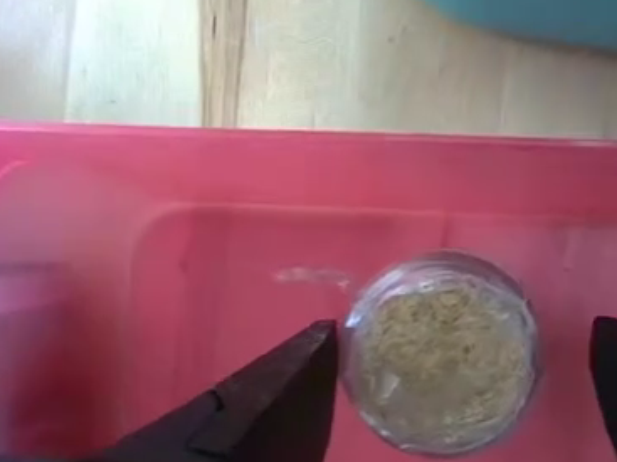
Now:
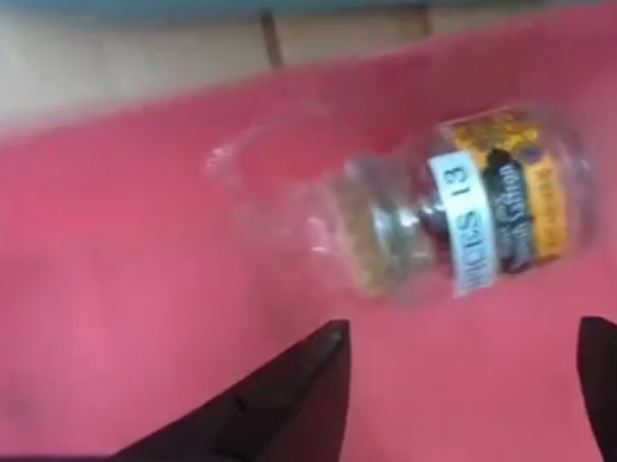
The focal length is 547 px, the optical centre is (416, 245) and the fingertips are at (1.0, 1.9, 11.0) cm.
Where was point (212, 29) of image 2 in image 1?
[601, 63]
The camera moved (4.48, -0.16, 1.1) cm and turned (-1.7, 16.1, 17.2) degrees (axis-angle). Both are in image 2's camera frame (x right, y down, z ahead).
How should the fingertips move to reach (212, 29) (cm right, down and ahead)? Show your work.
Match in image 1: (601, 63)
Lens distortion: small
Corrected for the turn = (601, 63) rotated by (1.7, -16.1, -17.2) degrees = (382, 29)
Parallax in x = 382 - 212 = 170 px
Pixels from centre = 382 - 416 = -34 px
Depth = (focal length * move right - pixels from centre * move ahead) / parallax = (547 * 4.48 - (-34) * 1.1) / 170 = (2450.56 - (-37.4)) / 170 = 2487.96 / 170 = 14.6 cm
Right of the camera = (x - centre x) * depth / focal length = (212 - 416) * 14.6 / 547 = -5.4 cm
Down from the camera = (y - centre y) * depth / focal length = (29 - 245) * 14.6 / 547 = -5.8 cm
From the fingertips = (right, down, depth) - fingertips = (-5.4, -5.8, 14.6) - (1.0, 1.9, 11.0) = (-6.4, -7.7, 3.6) cm
If I closed now, would that point be between the fingertips? no
